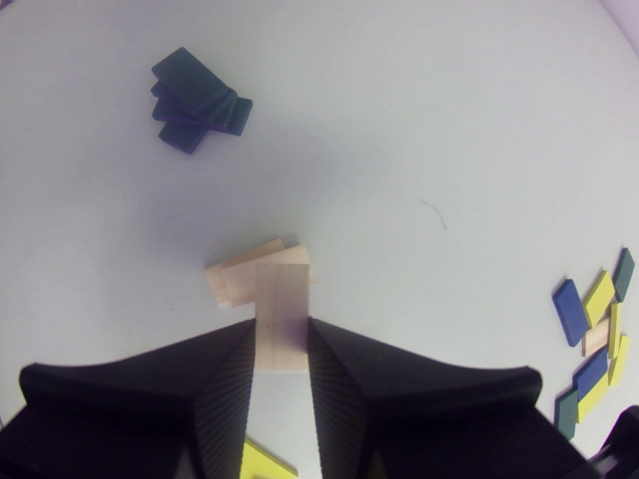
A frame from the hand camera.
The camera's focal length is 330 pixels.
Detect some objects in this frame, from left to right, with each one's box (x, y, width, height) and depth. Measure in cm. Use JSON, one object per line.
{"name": "blue block", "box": [150, 82, 88, 50], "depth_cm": 14.7}
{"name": "blue block", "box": [152, 47, 77, 70], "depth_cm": 14.1}
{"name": "blue block", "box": [152, 98, 100, 38], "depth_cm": 15.2}
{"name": "blue block", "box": [159, 123, 49, 31], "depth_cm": 15.8}

